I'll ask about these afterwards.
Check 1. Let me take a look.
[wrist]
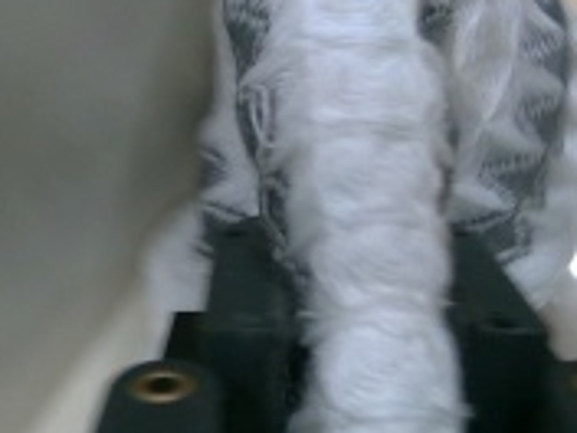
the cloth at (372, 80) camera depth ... 7.8 centimeters
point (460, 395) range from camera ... 7.1 centimeters
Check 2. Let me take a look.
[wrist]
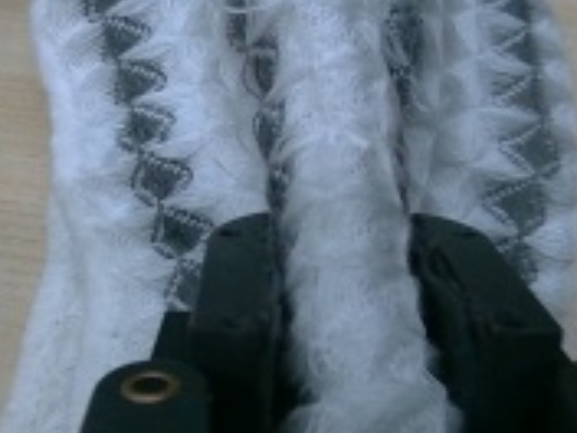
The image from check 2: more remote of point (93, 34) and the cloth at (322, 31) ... point (93, 34)
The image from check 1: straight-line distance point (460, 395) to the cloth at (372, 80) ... 3.4 centimeters
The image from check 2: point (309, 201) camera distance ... 8.8 centimeters
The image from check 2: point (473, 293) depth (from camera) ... 8.0 centimeters
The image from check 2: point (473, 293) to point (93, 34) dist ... 7.9 centimeters
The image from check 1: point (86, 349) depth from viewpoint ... 11.9 centimeters
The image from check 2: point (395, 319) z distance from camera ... 8.3 centimeters
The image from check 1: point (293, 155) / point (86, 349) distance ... 6.1 centimeters
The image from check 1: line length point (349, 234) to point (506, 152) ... 3.6 centimeters
